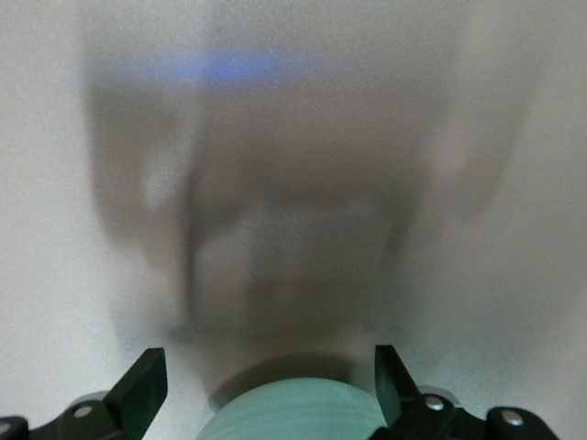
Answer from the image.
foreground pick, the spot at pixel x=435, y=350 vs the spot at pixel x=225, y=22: spot at pixel x=225, y=22
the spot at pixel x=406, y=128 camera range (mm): 132
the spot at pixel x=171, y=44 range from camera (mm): 110
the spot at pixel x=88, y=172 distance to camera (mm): 128
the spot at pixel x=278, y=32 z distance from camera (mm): 111
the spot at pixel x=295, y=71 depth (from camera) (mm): 118
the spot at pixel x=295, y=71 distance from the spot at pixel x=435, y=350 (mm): 168
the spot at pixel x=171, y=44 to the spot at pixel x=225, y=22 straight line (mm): 18
